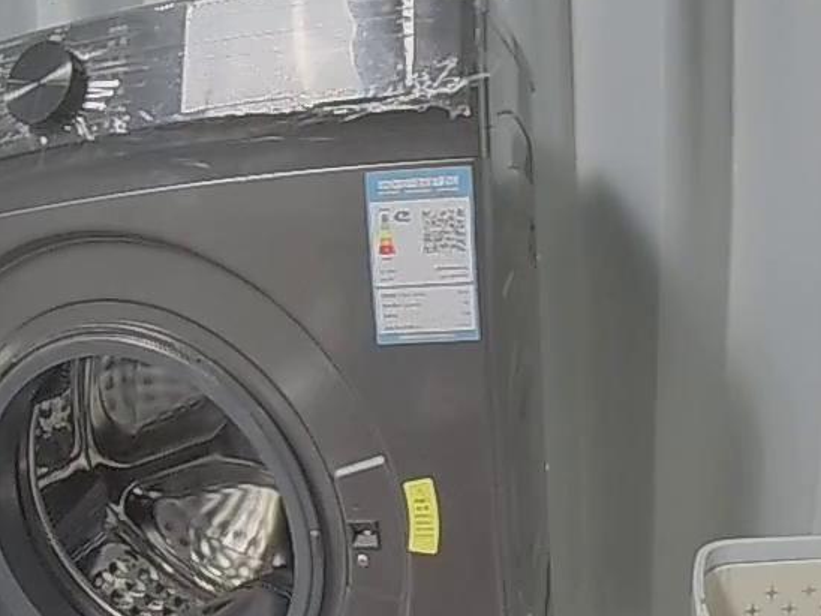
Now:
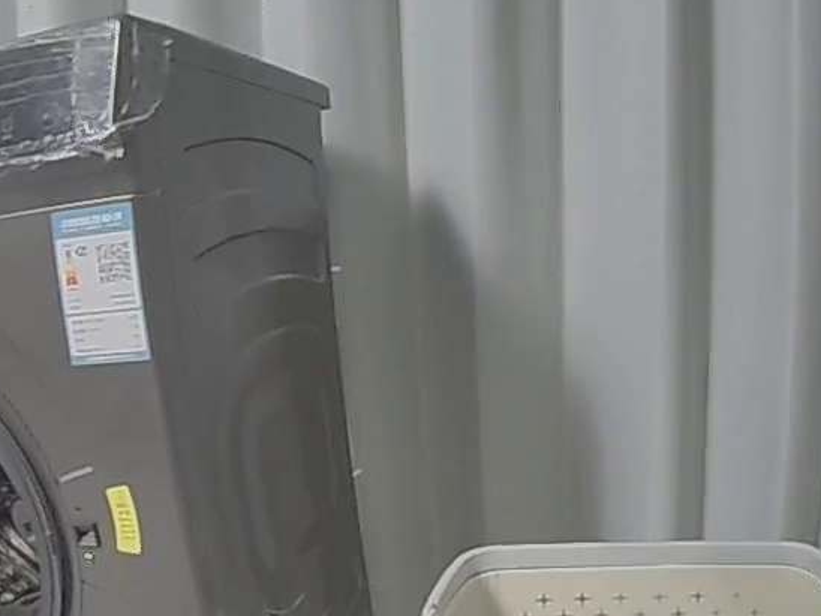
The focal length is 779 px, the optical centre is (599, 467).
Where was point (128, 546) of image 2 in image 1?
[422, 545]
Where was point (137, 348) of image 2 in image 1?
[464, 326]
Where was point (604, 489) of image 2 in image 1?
[763, 485]
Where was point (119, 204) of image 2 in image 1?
[456, 167]
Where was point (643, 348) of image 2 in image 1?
[813, 345]
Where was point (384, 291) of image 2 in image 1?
[555, 283]
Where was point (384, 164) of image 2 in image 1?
[560, 151]
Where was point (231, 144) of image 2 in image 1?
[508, 118]
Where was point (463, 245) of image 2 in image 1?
[645, 235]
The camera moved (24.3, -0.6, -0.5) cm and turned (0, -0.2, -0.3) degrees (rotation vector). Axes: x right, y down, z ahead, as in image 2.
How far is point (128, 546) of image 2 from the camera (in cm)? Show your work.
Same point in image 1: (422, 545)
Lens distortion: too large to triangulate
Depth by eye: about 55.2 cm
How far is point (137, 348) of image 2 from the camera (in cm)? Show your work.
Same point in image 1: (464, 326)
Lens distortion: too large to triangulate
Depth by eye: about 50.1 cm
